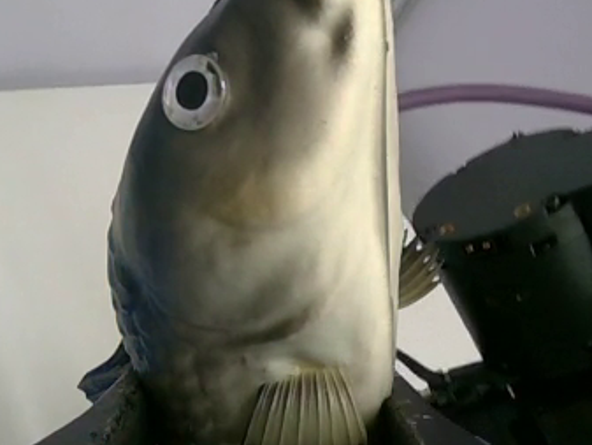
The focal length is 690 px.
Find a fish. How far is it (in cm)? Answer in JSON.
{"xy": [259, 262], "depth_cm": 10.1}
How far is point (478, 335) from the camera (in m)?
0.208
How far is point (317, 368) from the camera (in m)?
0.107
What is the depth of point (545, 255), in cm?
18.3
